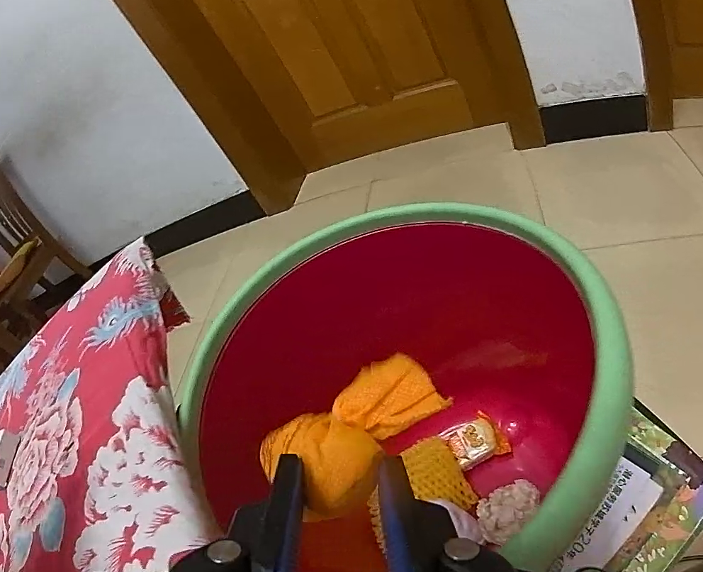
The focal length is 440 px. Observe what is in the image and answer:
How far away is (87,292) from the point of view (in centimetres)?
41.0

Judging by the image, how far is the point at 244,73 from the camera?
138.1 centimetres

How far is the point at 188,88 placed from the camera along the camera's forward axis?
121.5cm

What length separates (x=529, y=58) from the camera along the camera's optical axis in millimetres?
1013

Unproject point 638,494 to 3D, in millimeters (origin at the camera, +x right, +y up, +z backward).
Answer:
(256, -170, -289)

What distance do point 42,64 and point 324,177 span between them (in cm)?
117.6

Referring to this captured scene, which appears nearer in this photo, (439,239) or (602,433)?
(602,433)

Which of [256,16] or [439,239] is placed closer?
[439,239]

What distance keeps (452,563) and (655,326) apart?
81.9 cm

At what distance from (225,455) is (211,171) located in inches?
54.58

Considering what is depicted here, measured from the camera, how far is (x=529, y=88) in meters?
1.07

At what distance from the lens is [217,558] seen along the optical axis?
0.216ft

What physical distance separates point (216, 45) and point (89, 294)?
1.21 meters

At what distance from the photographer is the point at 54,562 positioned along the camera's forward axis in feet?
0.55

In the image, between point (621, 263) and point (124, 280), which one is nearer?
point (124, 280)

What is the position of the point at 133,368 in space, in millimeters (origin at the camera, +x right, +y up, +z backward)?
(-143, -50, -257)

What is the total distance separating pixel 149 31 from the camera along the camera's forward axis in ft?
3.50

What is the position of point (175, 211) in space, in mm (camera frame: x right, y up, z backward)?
(-688, 314, -1614)

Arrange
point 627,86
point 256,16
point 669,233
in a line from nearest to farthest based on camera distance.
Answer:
point 669,233 → point 627,86 → point 256,16

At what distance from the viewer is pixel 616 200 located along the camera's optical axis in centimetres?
92.4

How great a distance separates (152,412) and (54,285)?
2211mm

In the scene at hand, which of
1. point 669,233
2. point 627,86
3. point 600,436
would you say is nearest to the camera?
point 600,436

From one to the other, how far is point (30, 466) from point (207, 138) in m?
1.32
